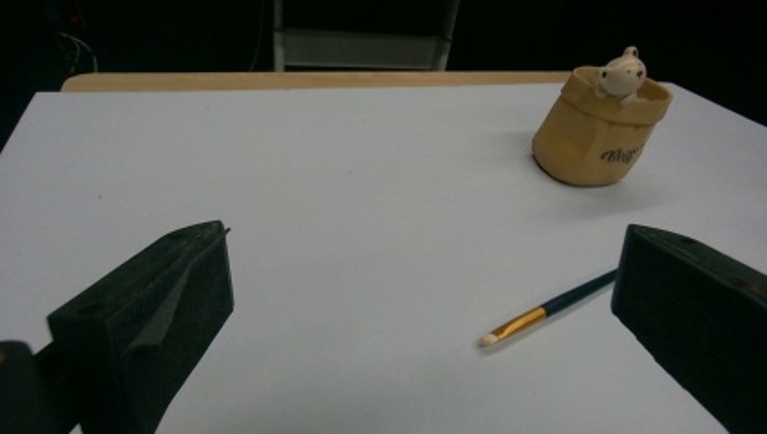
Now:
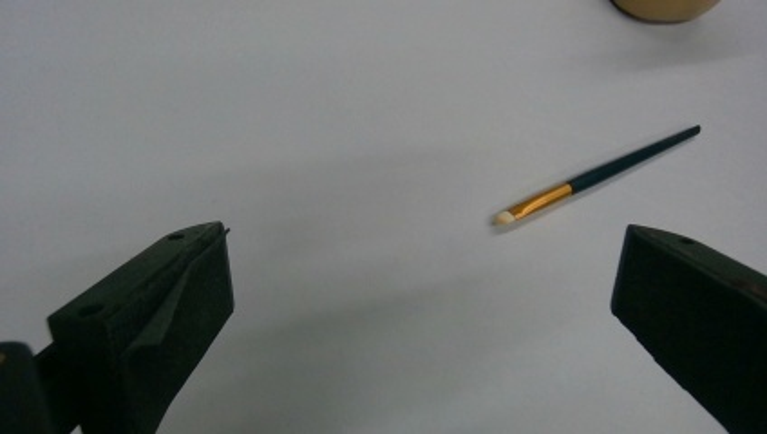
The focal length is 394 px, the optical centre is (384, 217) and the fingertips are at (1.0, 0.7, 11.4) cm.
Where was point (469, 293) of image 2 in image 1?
[465, 412]
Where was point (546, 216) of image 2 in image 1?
[528, 337]
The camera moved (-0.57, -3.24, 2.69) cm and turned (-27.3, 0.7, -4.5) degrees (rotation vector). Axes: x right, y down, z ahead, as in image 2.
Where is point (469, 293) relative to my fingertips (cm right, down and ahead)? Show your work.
In image 1: (465, 412)
Lens distortion: small
Corrected for the turn = (465, 412) rotated by (27.3, -0.7, 4.5) degrees = (445, 215)
Disparity in y = 215 − 293 = -78 px
Pixels from centre = 215 − 217 = -2 px
Depth = (focal length × move down − pixels from centre × move ahead) / disparity = (394 × (-3.24) − (-2) × 2.69) / (-78) = (-1276.56 − (-5.38)) / (-78) = -1271.18 / (-78) = 16.3 cm
Right of the camera = (x − centre x) × depth / focal length = (469 − 384) × 16.3 / 394 = 3.5 cm
Down from the camera = (y − centre y) × depth / focal length = (293 − 217) × 16.3 / 394 = 3.1 cm
From the fingertips = (right, down, depth) − fingertips = (3.5, 3.1, 16.3) − (1.0, 0.7, 11.4) = (2.5, 2.4, 4.9) cm
Would closing now pinch that exact spot? no
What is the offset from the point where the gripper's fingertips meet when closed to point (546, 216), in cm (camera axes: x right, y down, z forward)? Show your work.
In image 1: (528, 337)
Lens distortion: small
Corrected for the turn = (528, 337) rotated by (27.3, -0.7, 4.5) degrees = (516, 155)
Disparity in y = 155 − 216 = -61 px
Pixels from centre = 155 − 217 = -62 px
Depth = (focal length × move down − pixels from centre × move ahead) / disparity = (394 × (-3.24) − (-62) × 2.69) / (-61) = (-1276.56 − (-166.78)) / (-61) = -1109.78 / (-61) = 18.2 cm
Right of the camera = (x − centre x) × depth / focal length = (546 − 384) × 18.2 / 394 = 7.5 cm
Down from the camera = (y − centre y) × depth / focal length = (216 − 217) × 18.2 / 394 = 0.0 cm
From the fingertips = (right, down, depth) − fingertips = (7.5, 0.0, 18.2) − (1.0, 0.7, 11.4) = (6.5, -0.7, 6.8) cm
Would closing now pinch that exact spot? no
